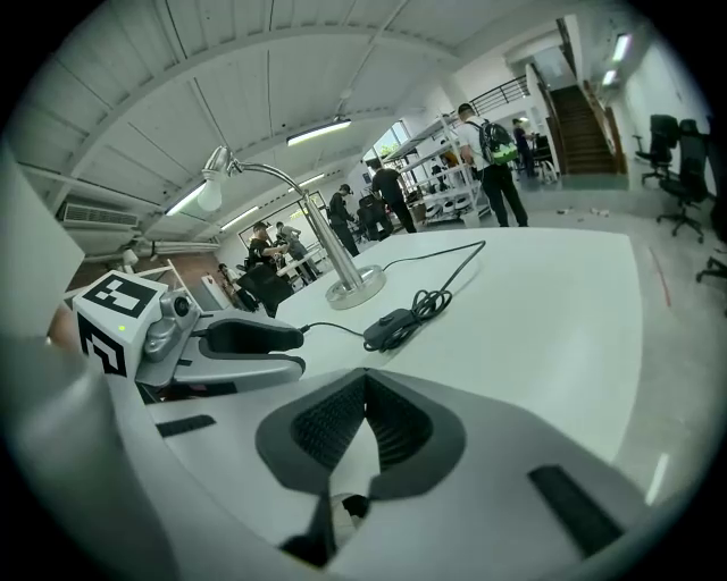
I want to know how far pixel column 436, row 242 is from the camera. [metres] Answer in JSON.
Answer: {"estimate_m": 0.450}
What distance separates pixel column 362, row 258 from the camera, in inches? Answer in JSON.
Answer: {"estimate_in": 26.4}
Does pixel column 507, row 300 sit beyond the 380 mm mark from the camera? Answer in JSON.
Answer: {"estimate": false}
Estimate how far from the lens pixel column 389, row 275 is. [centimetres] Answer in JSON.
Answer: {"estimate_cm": 40.3}
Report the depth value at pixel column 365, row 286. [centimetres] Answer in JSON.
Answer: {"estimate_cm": 33.9}
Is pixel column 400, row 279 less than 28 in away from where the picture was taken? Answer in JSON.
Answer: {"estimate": true}
